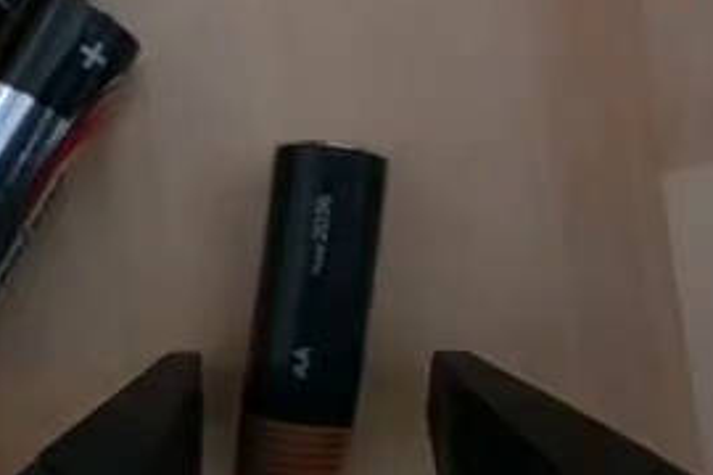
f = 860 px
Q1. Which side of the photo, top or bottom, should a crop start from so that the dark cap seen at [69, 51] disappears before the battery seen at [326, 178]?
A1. top

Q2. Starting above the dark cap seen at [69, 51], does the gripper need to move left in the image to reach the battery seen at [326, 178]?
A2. no

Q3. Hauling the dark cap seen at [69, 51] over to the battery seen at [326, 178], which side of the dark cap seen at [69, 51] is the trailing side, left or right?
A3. left

